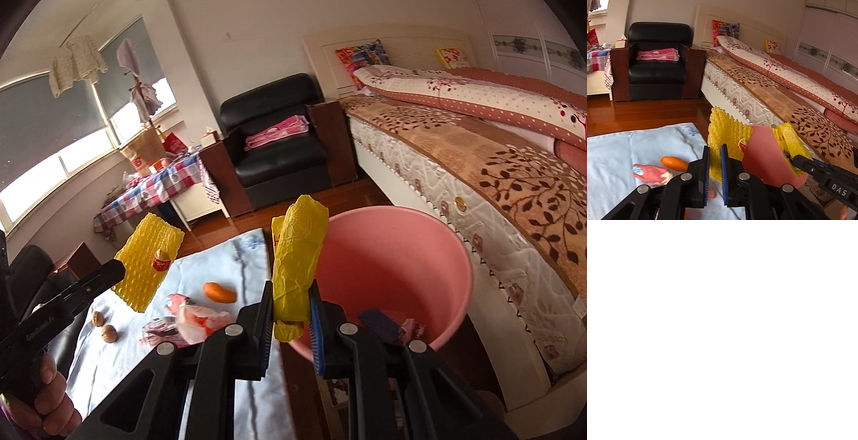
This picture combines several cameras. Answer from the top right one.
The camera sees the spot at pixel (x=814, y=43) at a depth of 231cm.
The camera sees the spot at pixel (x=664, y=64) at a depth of 124cm.
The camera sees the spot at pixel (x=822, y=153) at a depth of 44cm.
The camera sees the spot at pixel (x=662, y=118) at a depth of 114cm.
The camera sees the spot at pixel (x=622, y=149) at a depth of 25cm.
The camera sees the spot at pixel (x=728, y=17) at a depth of 169cm.
